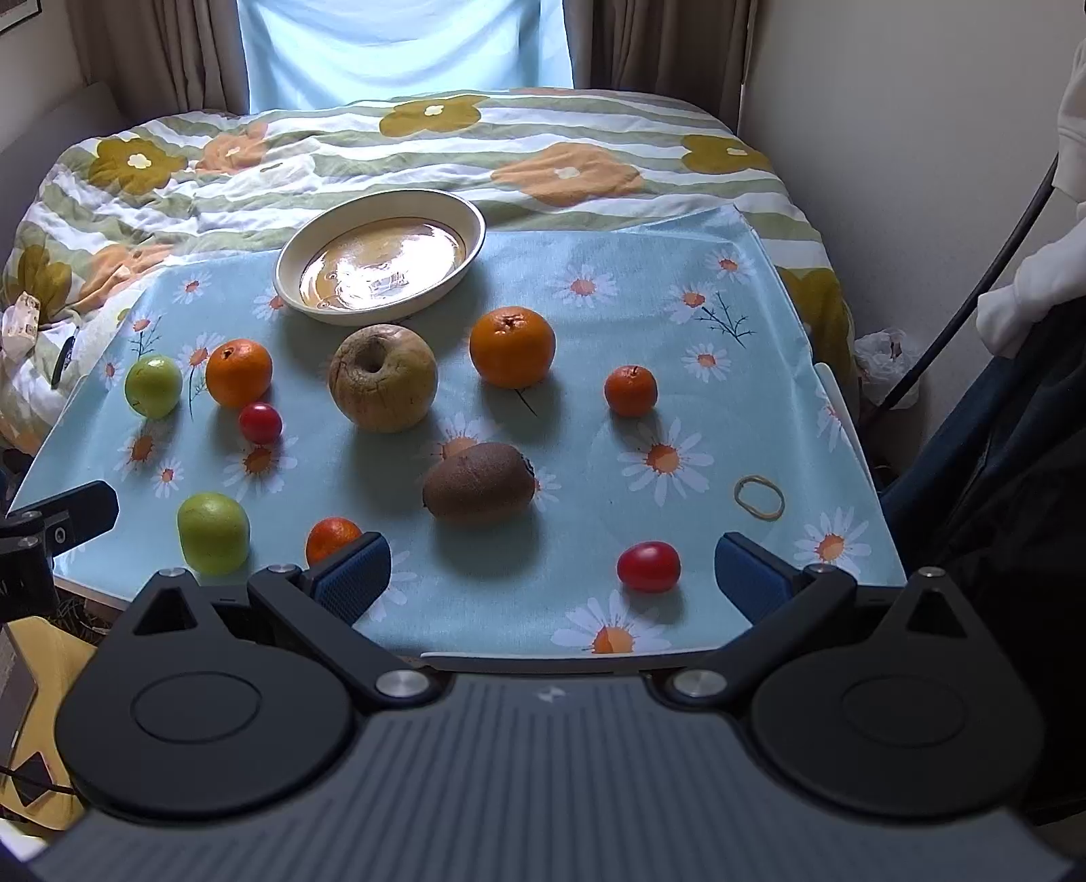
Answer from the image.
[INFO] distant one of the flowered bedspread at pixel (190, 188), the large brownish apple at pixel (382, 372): flowered bedspread
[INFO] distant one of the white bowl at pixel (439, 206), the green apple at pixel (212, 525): white bowl
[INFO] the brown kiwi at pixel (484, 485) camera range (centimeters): 28.2
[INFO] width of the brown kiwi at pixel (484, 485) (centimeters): 4.5
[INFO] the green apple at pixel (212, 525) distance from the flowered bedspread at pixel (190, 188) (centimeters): 117.7
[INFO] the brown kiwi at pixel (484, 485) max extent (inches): 2.6
